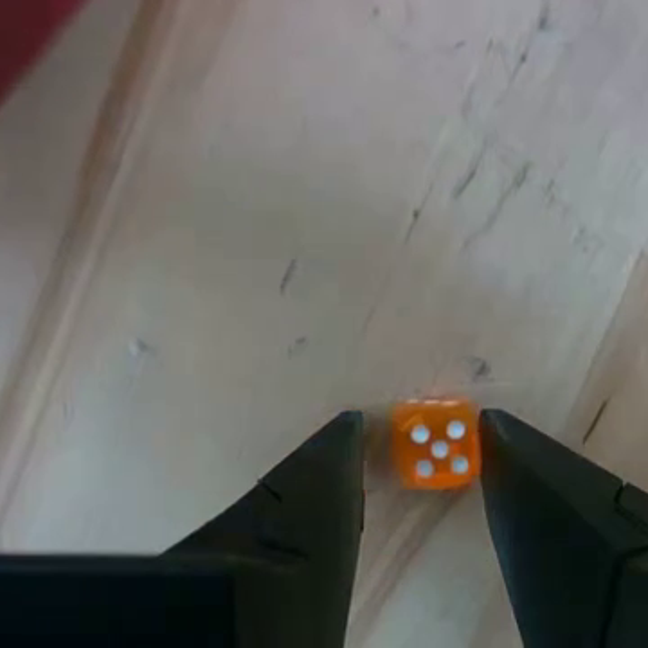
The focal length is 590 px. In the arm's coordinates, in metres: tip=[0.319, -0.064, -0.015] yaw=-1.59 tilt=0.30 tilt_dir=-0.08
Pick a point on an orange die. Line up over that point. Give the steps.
Orange die: at (432, 423)
Where the gripper would land: (425, 430)
Offset right in the image ≈ 0.001 m
Offset up in the image ≈ 0.003 m
Image right, in the arm's axes = (cos(yaw), sin(yaw)) = (cos(-1.59), sin(-1.59)) = (-0.019, -1.000)
Image up, in the arm's axes = (-sin(yaw), cos(yaw)) = (1.000, -0.019)
Move = offset right · image right + offset up · image up = 0.001 · (-0.019, -1.000) + 0.003 · (1.000, -0.019) = (0.003, -0.001) m
Target = tip + move = (0.319, -0.064) + (0.003, -0.001) = (0.322, -0.065) m
Length of the move = √(0.003² + (-0.001)²) = 0.003 m
Lined up before moving (within 0.02 m)? 0.003 < 0.02, so yes
